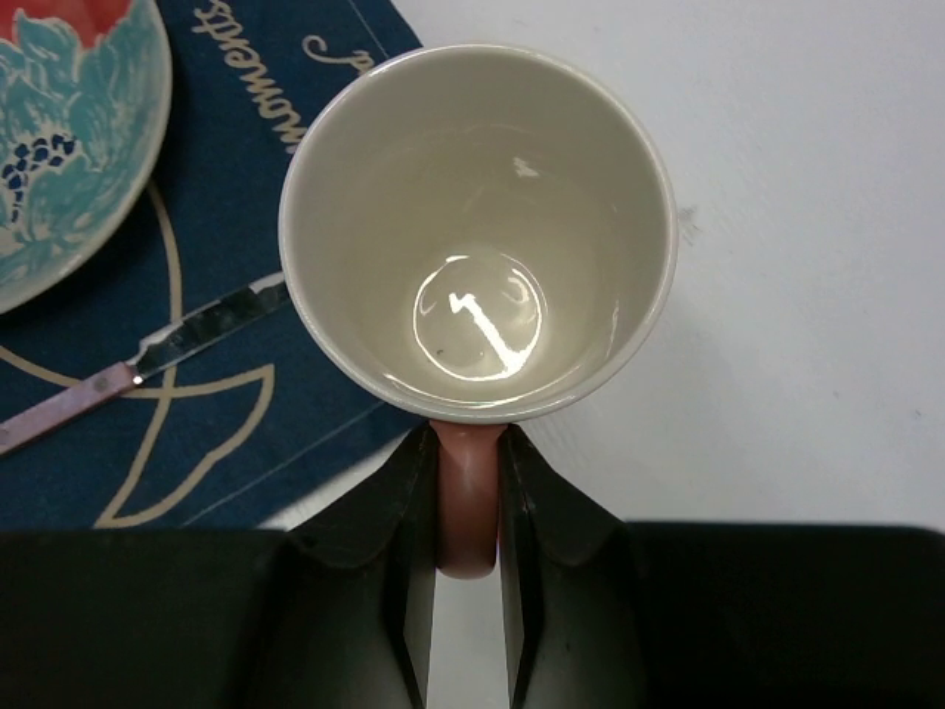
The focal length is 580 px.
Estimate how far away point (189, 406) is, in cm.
25.6
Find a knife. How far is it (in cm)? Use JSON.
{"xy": [188, 336], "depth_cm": 26.1}
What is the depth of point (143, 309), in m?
0.262
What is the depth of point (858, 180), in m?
0.290
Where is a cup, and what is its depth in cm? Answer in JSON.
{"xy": [477, 214], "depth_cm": 16.1}
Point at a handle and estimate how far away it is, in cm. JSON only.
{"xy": [107, 384], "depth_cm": 25.4}
